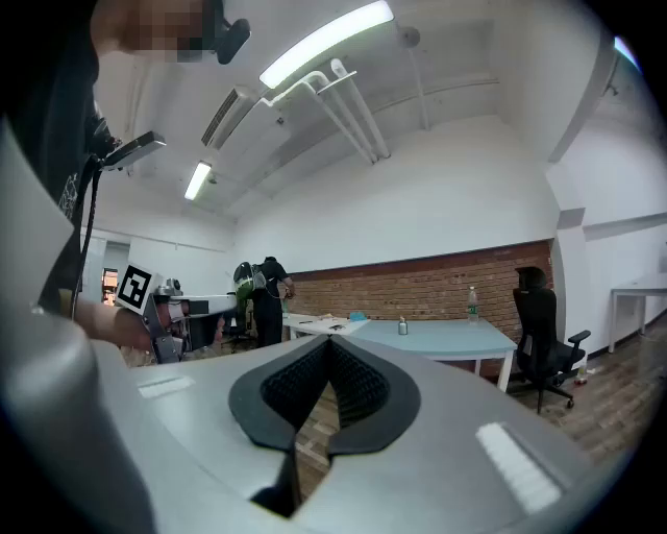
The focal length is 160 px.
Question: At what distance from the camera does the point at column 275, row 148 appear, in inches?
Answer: 60.3

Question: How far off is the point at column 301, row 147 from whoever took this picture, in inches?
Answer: 77.7

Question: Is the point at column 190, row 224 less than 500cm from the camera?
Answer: yes

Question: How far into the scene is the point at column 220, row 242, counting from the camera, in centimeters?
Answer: 351.3

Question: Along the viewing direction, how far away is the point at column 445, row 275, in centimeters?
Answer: 137.1

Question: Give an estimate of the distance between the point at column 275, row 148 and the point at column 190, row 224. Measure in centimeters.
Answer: 304.6

